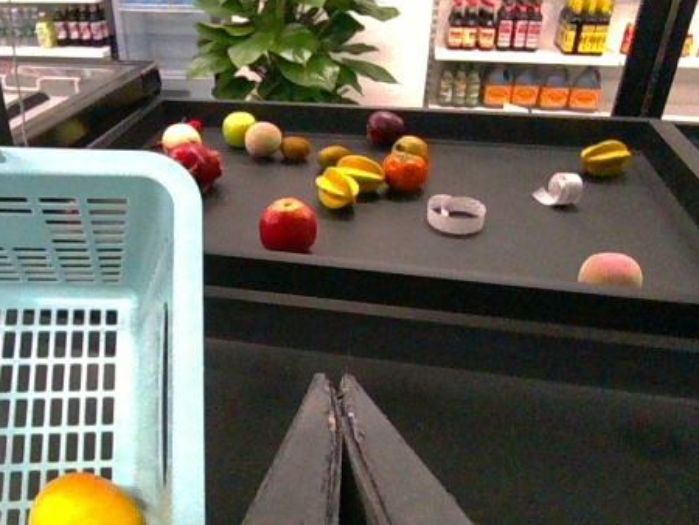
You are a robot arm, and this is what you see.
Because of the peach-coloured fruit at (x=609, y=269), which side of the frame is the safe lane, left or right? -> Left.
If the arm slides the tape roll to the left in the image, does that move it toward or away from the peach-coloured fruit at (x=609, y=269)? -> Away from.
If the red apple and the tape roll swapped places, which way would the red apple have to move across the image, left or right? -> Right.
